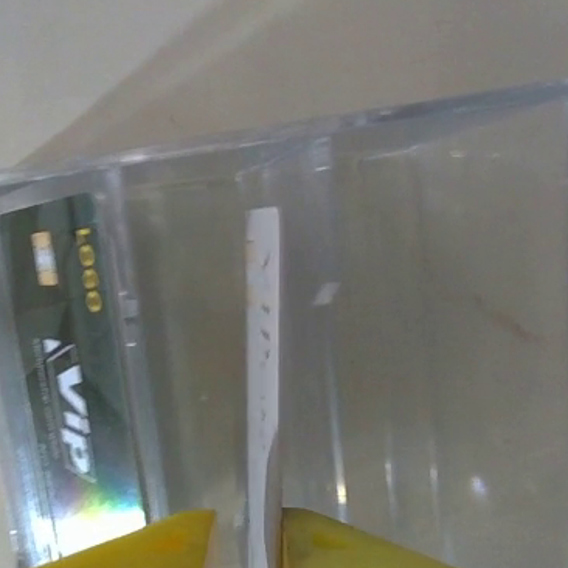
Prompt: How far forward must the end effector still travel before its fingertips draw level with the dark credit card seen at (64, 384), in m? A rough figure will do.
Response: 0.04m ahead.

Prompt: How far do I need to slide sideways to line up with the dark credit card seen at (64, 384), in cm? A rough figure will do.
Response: Close to 4cm left.

